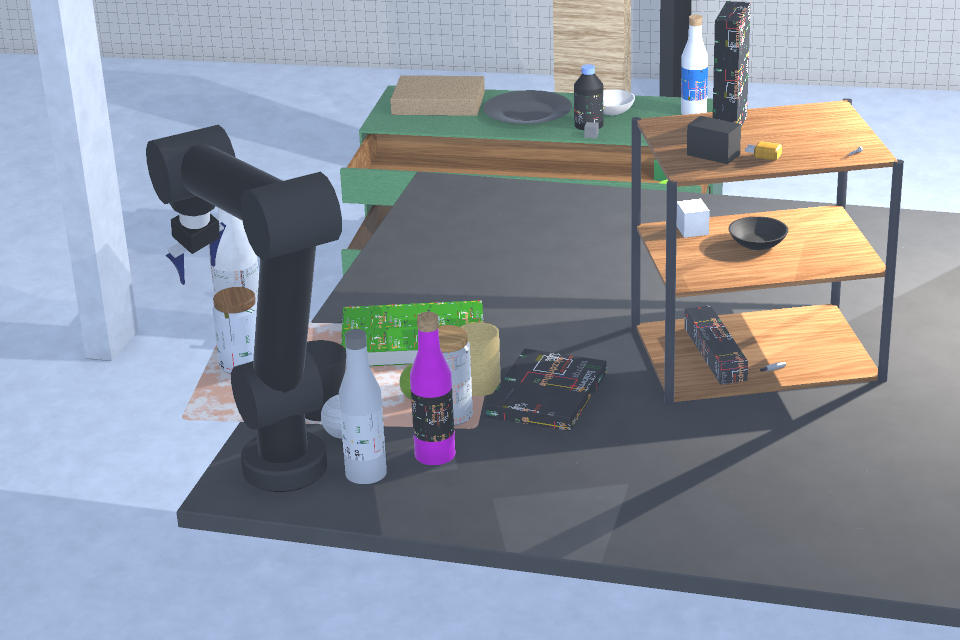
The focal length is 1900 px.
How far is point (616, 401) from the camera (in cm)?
292.5
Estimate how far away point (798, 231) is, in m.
2.994
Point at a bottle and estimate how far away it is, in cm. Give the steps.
Location: (361, 414)
Endpoints: (340, 408), (381, 404)
Size in pixels = √((381 − 340)² + (408 − 404)²) = 41 px
Real size ≈ 5.9 cm
Distance = focal length × real size ÷ size in pixels = 1900 × 5.9 ÷ 41 = 273.4 cm
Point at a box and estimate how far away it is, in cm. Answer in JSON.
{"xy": [716, 345], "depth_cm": 297.7}
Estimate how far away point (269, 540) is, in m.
3.745
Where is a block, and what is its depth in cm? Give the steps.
Location: (713, 139)
Endpoints: (687, 134), (740, 145)
Size in pixels = √((740 − 687)² + (145 − 134)²) = 54 px
Real size ≈ 7.9 cm
Distance = focal length × real size ÷ size in pixels = 1900 × 7.9 ÷ 54 = 278.0 cm
